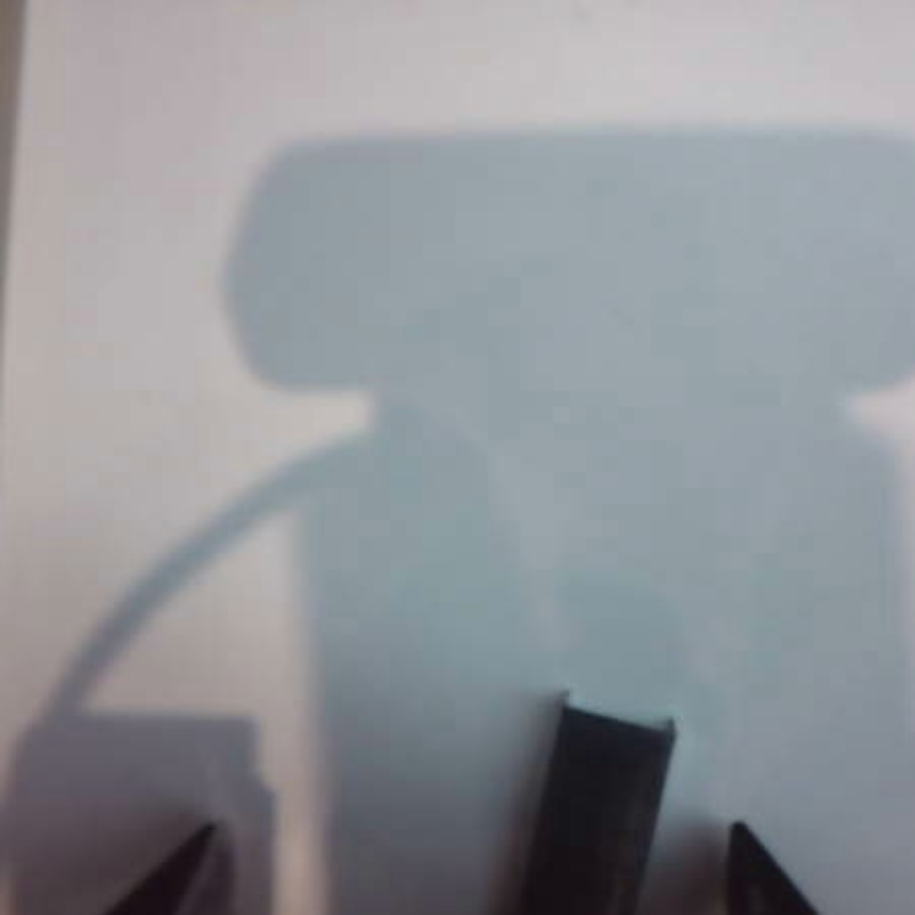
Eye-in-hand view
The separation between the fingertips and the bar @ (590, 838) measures 1.3 centimetres.
